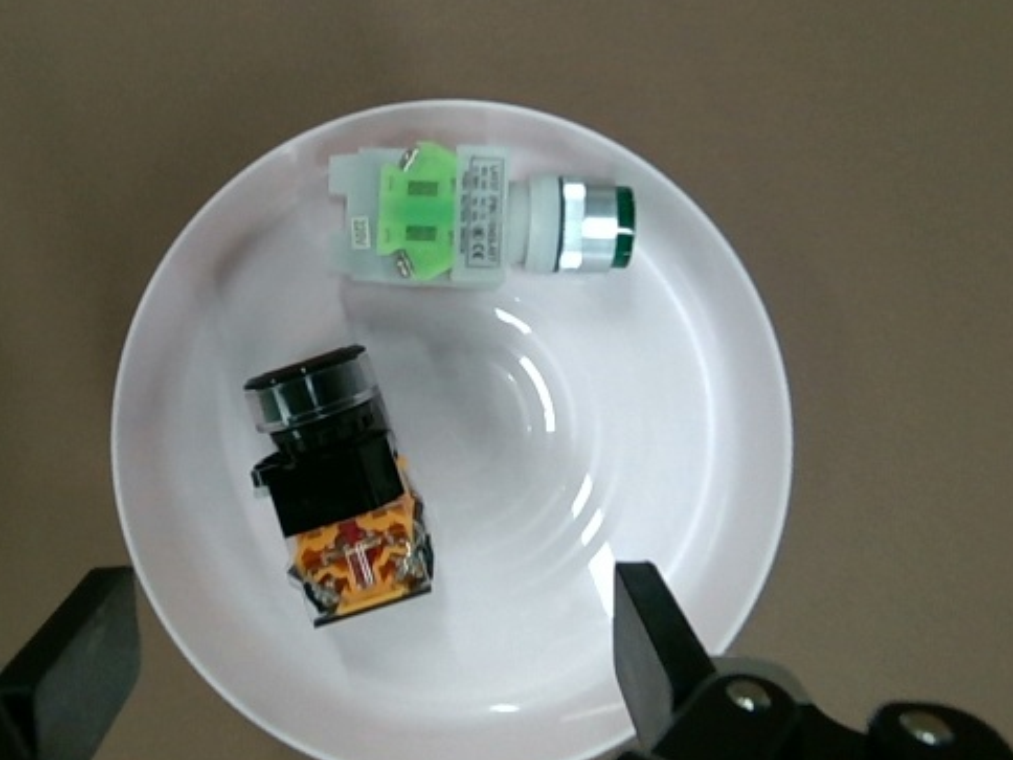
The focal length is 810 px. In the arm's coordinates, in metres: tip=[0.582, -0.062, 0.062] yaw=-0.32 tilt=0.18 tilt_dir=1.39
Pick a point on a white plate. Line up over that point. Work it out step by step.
White plate: pixel (677, 407)
Where the gripper would land: (388, 526)
Offset right in the image ≈ 0.082 m
Offset up in the image ≈ 0.027 m
Image right, in the arm's axes = (cos(yaw), sin(yaw)) = (cos(-0.32), sin(-0.32)) = (0.949, -0.315)
Image up, in the arm's axes = (-sin(yaw), cos(yaw)) = (0.315, 0.949)
Move = offset right · image right + offset up · image up = 0.082 · (0.949, -0.315) + 0.027 · (0.315, 0.949) = (0.086, 0.000) m
Target = tip + move = (0.582, -0.062) + (0.086, 0.000) = (0.668, -0.062) m
Length of the move = √(0.086² + 0.000²) = 0.086 m
Lined up to begin with (within 0.02 m)? 0.086 ≥ 0.02, so no
